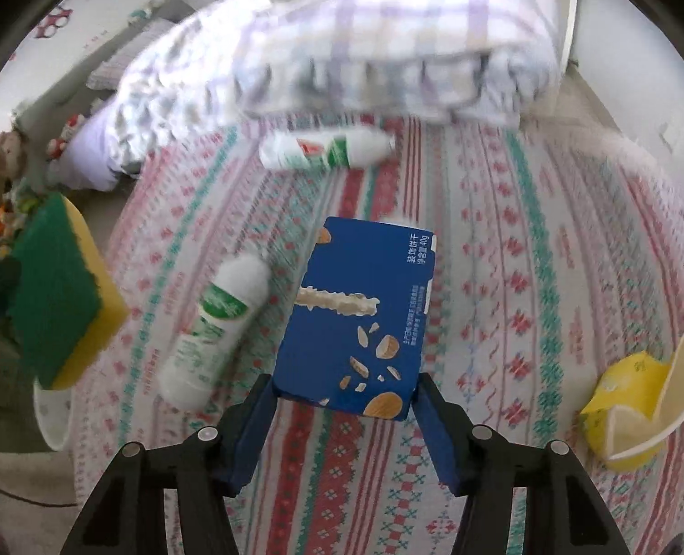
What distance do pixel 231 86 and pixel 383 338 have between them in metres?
0.287

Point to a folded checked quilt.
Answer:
(366, 57)

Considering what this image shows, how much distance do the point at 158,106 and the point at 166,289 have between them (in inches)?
10.81

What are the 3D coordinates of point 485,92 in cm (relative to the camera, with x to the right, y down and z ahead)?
(12.1, -16.4, 17.9)

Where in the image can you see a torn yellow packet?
(630,397)

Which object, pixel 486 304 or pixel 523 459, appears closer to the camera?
pixel 523 459

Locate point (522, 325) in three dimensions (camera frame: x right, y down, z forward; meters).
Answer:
(0.112, 0.027, 0.146)

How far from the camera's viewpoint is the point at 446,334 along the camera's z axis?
15.5 cm

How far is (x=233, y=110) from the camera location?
242 mm

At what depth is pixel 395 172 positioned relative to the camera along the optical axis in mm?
219

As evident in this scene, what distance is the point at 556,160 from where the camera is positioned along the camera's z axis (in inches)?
7.85

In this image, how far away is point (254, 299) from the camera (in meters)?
0.164

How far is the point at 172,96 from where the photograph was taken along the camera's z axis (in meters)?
0.271

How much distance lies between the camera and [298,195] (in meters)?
0.226

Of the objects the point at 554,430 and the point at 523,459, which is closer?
the point at 523,459

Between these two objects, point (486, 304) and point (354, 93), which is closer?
point (486, 304)

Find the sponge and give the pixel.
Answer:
(57, 288)

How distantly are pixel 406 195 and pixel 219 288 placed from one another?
0.149 meters

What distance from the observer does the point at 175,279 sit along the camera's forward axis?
0.703 ft

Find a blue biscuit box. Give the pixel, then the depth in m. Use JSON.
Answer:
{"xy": [357, 320], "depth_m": 0.111}

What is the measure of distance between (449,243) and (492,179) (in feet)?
0.266
